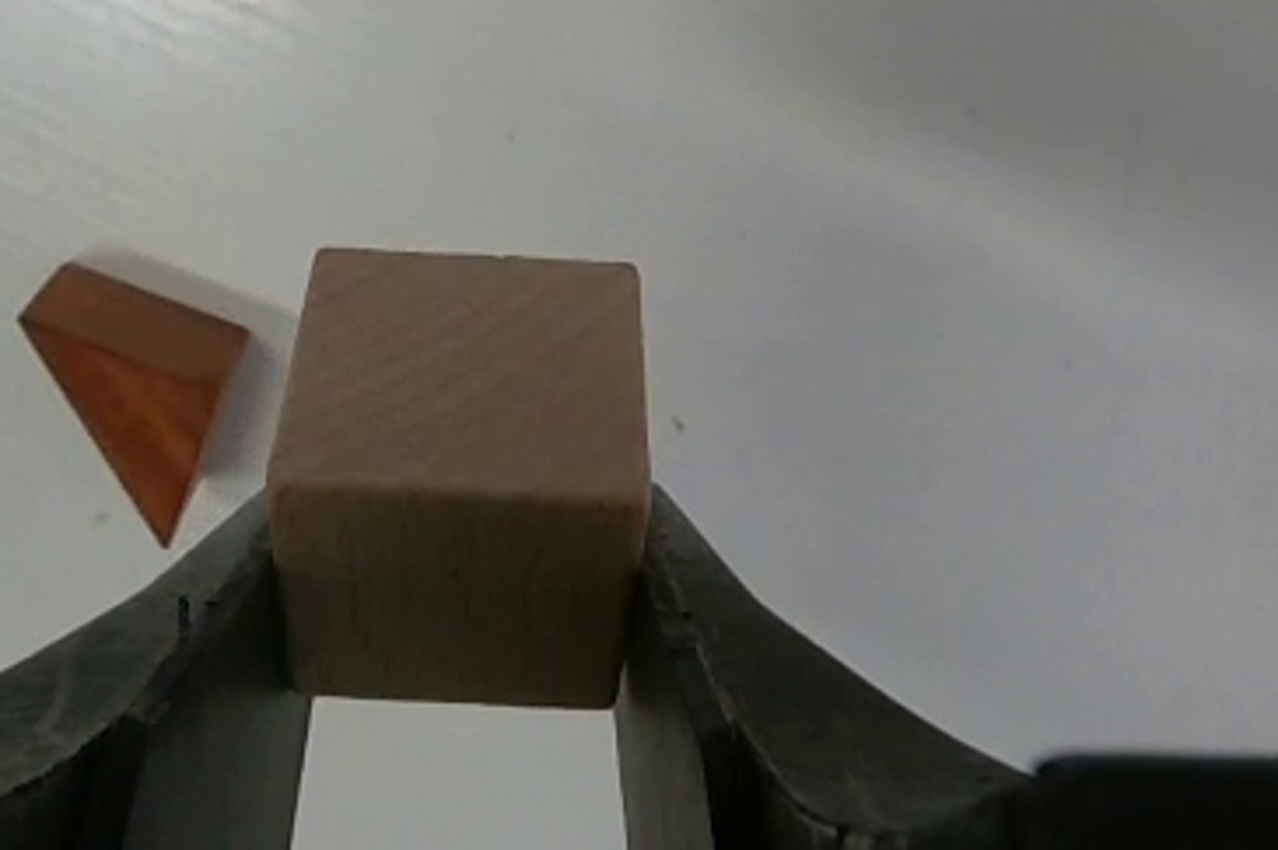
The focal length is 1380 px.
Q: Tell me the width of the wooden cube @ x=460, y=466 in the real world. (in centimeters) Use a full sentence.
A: The wooden cube @ x=460, y=466 measures 3.1 cm across.
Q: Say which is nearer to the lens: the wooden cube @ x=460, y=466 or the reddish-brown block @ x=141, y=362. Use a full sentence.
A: Of the wooden cube @ x=460, y=466 and the reddish-brown block @ x=141, y=362, the one in front from the camera's view is the wooden cube.
